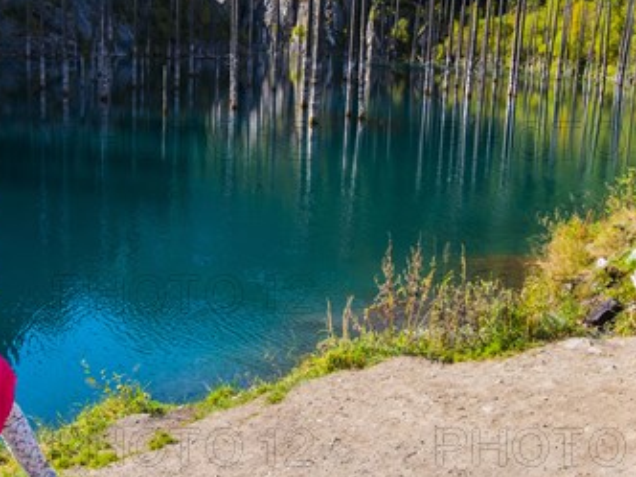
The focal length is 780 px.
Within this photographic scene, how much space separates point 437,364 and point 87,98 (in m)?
42.1

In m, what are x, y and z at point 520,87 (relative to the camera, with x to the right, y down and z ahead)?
(17.53, -13.29, 69.94)

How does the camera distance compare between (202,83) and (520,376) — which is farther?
(202,83)

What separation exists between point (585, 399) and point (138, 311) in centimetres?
897

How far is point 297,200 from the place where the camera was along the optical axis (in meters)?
23.6

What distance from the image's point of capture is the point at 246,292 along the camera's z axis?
15295mm

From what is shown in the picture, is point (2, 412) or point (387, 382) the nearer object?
point (2, 412)

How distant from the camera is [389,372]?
862 centimetres

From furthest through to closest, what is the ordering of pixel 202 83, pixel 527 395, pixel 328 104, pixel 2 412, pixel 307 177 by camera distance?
pixel 202 83, pixel 328 104, pixel 307 177, pixel 527 395, pixel 2 412

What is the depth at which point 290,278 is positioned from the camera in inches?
638

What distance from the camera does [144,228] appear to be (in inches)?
785

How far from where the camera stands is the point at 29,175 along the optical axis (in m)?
25.5

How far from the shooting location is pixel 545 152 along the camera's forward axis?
110 ft

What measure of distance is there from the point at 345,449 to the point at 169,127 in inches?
1253

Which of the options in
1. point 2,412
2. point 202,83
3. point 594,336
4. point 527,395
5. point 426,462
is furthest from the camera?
point 202,83

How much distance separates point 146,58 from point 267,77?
13330mm

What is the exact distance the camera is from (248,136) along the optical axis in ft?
115

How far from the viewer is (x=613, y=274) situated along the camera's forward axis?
1130 centimetres

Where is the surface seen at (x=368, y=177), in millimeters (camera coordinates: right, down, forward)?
(1733, -2148, 27473)

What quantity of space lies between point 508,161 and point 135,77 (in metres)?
37.0

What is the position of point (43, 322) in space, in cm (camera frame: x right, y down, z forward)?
(-478, 147, 1332)

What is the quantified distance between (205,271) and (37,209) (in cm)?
714

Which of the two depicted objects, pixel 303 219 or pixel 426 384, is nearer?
pixel 426 384
